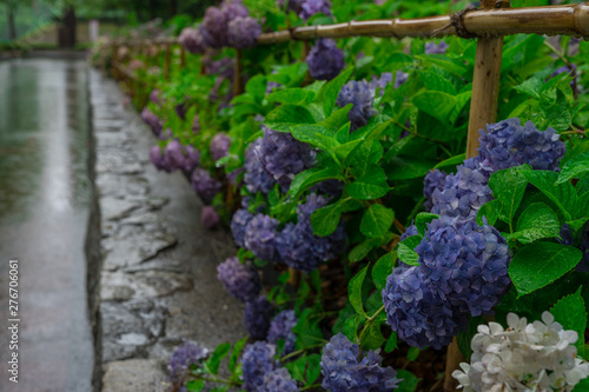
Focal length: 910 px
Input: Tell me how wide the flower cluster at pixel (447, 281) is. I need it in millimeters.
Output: 150 millimeters
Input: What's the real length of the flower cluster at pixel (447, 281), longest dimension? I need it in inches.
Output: 9.1 inches
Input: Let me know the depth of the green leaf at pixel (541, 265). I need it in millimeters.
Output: 1463 millimeters
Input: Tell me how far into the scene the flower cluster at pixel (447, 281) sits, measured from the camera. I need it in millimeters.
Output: 1452 millimeters
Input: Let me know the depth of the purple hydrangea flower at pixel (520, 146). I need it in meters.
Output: 1.586 meters
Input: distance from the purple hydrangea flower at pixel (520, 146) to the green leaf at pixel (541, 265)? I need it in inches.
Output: 9.2 inches
